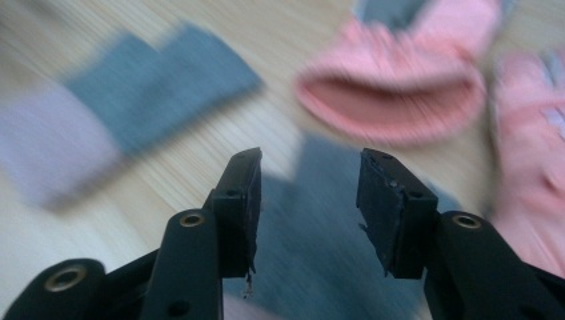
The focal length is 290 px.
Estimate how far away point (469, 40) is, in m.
0.175
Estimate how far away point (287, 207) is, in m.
0.157
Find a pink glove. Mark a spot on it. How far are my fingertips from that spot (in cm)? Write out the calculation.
Where the fingertips would meet: pixel (304, 176), depth: about 11.2 cm
Pink glove: pixel (391, 87), depth: about 15.1 cm
Ahead = object depth - fingertip depth = 15.1 - 11.2 = 3.9 cm
Right of the fingertips: about 4.8 cm
Down from the fingertips: about -4.4 cm
Straight-line distance = sqrt(ahead^2 + right^2 + down^2) = sqrt(3.9^2 + 4.8^2 + (-4.4)^2) = 7.6 cm
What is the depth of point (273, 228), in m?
0.150
